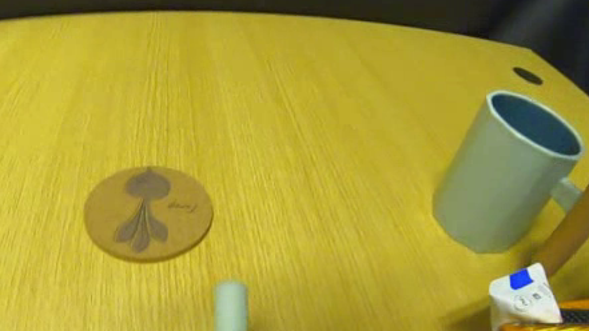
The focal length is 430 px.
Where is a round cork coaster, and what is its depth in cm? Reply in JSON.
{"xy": [146, 208], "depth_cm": 25.7}
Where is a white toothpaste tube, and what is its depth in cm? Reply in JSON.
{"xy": [520, 295], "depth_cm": 15.2}
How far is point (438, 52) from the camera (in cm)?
54.7
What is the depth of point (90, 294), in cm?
21.3
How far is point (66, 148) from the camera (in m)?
0.30
